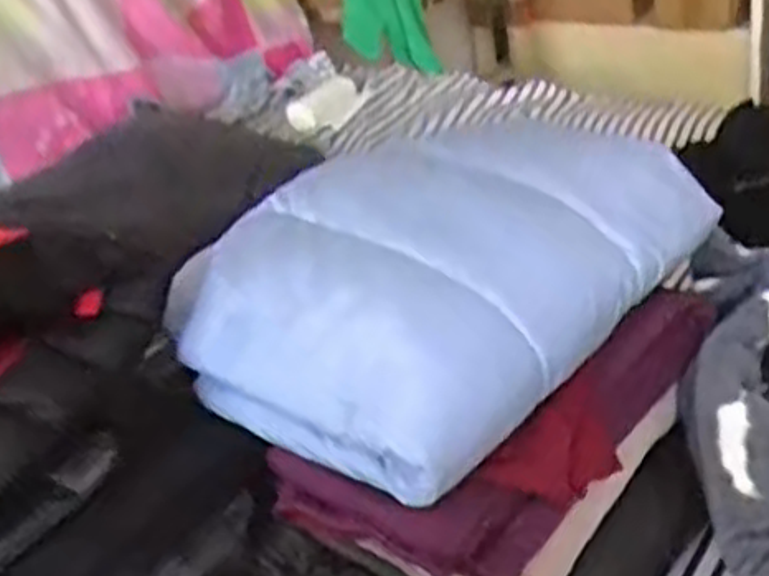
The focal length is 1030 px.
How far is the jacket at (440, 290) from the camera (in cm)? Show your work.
Edge pixels: (259, 437), (572, 127)
Actual size ≈ 32.4 cm
Apparent size = sqrt((572 - 259)^2 + (437 - 127)^2) = 441 px
Depth = focal length * actual size / apparent size = 1030 * 32.4 / 441 = 75.7 cm
